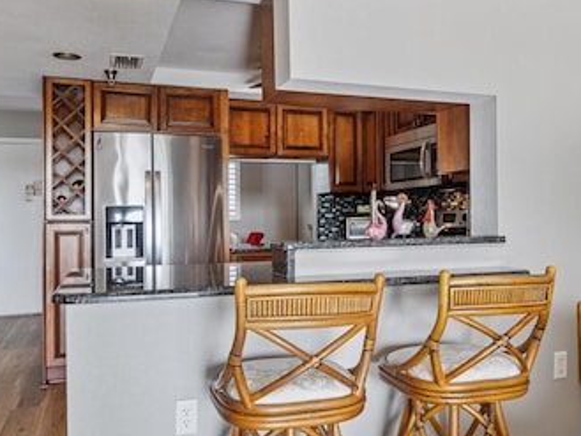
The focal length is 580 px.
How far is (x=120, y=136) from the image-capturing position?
4.14m

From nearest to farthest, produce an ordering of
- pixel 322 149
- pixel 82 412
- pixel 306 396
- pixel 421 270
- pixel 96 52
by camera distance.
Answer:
pixel 306 396, pixel 82 412, pixel 421 270, pixel 96 52, pixel 322 149

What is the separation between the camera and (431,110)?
282cm

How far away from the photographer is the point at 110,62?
3675 millimetres

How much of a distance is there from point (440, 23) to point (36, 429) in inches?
112

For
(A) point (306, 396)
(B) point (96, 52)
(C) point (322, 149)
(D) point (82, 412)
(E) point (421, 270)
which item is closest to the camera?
(A) point (306, 396)

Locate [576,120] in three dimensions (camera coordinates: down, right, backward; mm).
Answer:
(-440, 1296, -2586)

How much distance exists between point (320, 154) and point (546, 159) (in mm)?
2442

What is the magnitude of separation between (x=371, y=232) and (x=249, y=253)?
2176mm

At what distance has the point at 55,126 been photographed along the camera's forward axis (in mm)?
4153

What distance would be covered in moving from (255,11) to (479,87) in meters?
1.41

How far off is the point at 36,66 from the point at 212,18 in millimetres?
1250

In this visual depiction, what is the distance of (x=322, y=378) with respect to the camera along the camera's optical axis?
1680mm

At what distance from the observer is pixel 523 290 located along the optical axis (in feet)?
5.68

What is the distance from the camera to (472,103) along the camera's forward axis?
2.57 meters

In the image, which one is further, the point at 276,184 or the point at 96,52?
the point at 276,184

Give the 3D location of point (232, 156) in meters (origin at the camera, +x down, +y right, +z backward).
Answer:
(-0.49, -0.46, -4.65)

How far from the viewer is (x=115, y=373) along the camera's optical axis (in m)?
1.95

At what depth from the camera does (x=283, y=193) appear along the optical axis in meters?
4.88

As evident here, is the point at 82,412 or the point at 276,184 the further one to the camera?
the point at 276,184

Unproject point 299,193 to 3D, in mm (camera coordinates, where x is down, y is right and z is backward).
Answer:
(-208, 80, -4895)

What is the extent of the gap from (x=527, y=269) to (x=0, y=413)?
2.97 meters

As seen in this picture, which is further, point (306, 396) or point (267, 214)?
point (267, 214)
